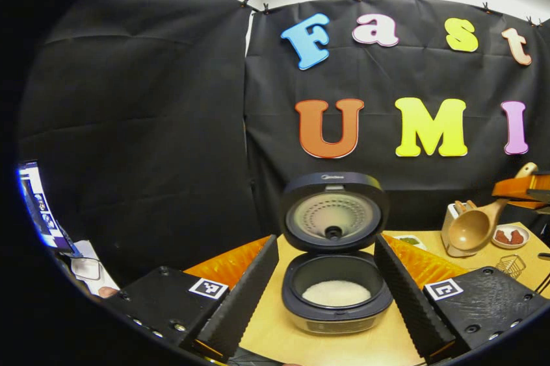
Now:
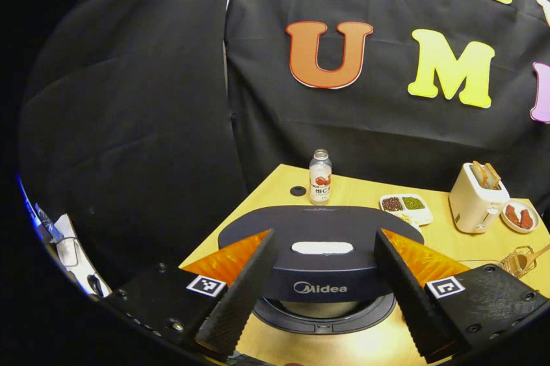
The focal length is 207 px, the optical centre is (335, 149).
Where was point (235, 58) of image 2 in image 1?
[254, 132]
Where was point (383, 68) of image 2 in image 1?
[374, 136]
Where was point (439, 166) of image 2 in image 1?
[428, 211]
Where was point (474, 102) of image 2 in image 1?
[453, 153]
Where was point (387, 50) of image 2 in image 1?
[377, 121]
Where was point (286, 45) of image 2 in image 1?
[296, 121]
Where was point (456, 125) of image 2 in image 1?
[439, 174]
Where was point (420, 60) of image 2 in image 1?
[404, 126]
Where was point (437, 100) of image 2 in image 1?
[421, 157]
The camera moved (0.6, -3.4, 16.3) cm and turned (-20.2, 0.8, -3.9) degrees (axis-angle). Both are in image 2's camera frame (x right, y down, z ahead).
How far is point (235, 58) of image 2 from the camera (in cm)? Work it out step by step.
Match in image 1: (254, 132)
Lens distortion: too large to triangulate
Depth ≈ 68.3 cm
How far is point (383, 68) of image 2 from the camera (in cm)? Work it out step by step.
Match in image 1: (374, 136)
Lens distortion: too large to triangulate
Depth ≈ 64.4 cm
